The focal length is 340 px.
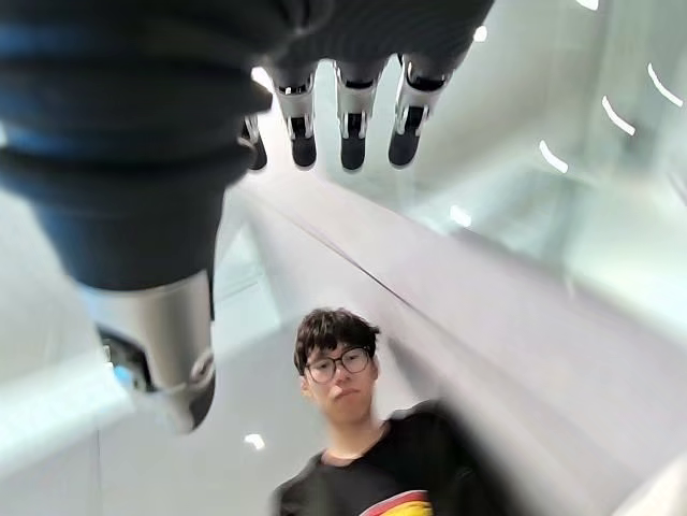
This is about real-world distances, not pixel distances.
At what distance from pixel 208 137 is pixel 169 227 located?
1.9 cm

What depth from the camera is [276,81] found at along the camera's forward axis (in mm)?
144

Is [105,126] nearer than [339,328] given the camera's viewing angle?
Yes

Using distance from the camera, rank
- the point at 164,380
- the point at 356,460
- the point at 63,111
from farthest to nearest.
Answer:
the point at 356,460, the point at 164,380, the point at 63,111

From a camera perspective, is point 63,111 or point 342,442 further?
point 342,442

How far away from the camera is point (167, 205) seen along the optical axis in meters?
0.064

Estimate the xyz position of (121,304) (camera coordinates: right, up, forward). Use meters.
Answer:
(-0.046, -0.007, 0.076)

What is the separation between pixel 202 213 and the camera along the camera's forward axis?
7.2 cm

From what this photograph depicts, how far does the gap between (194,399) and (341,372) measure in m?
0.596

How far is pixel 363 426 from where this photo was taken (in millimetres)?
686

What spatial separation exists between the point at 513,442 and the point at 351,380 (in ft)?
0.952

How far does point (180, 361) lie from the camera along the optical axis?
0.098m

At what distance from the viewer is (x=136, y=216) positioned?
0.201 ft

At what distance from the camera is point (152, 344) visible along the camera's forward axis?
89 millimetres

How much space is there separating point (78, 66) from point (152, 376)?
0.256 feet

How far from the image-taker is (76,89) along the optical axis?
0.158 feet

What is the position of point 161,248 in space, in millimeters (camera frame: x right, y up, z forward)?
(-34, 6, 70)

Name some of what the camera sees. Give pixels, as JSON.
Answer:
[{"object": "person", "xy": [354, 473]}]
